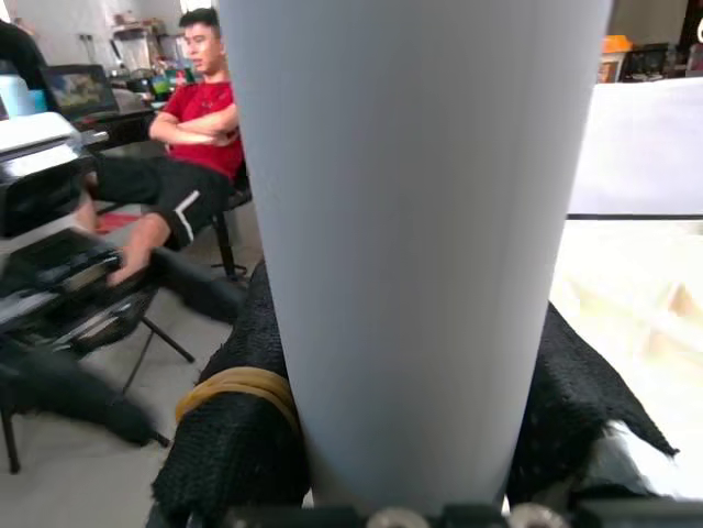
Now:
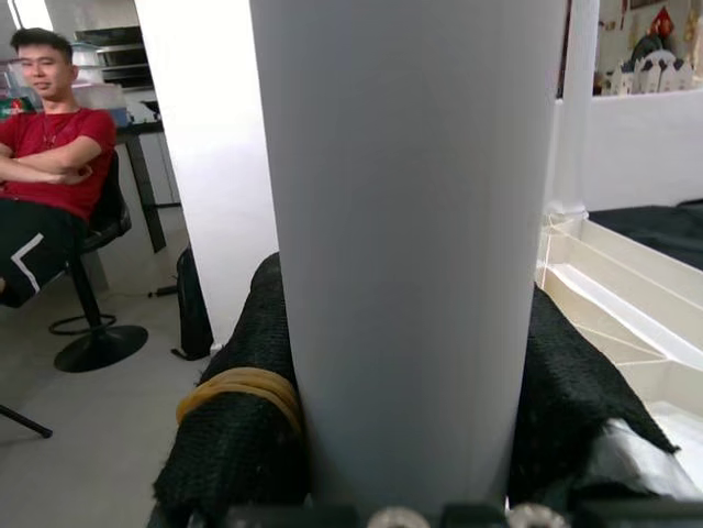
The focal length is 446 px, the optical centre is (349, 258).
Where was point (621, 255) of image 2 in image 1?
out of view
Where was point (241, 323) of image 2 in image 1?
on the gripper
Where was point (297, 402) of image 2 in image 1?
on the gripper
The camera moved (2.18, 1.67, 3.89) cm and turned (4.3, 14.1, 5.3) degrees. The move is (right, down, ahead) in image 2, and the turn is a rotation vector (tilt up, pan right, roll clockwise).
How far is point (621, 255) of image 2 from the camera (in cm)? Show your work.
In image 1: out of view, so can't triangulate
Depth by eye ≈ 45.9 cm
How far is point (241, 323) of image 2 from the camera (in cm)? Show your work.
In image 1: it moves with the camera, so can't triangulate
Depth by eye ≈ 7.0 cm
